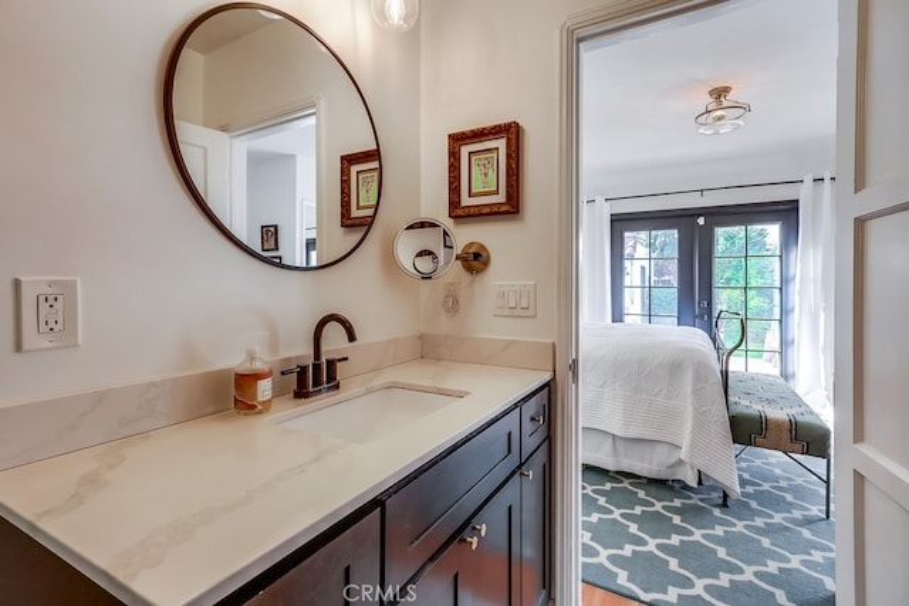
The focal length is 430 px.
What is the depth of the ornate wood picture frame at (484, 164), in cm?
152.0
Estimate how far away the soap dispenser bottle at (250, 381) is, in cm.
94.4
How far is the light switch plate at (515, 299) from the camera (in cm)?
148.9
